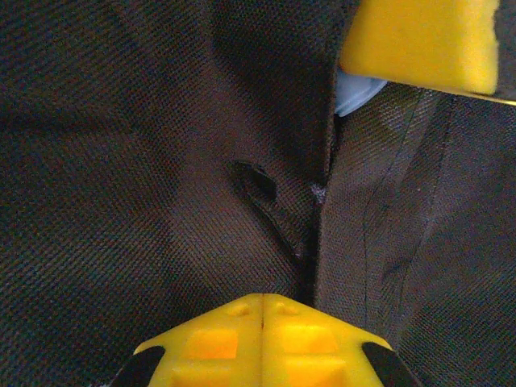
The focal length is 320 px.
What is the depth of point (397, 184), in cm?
11.4
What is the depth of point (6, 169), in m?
0.075
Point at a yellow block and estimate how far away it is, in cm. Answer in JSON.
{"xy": [419, 40], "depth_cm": 6.4}
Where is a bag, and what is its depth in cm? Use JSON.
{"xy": [121, 161], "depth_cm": 8.4}
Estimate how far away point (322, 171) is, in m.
0.097
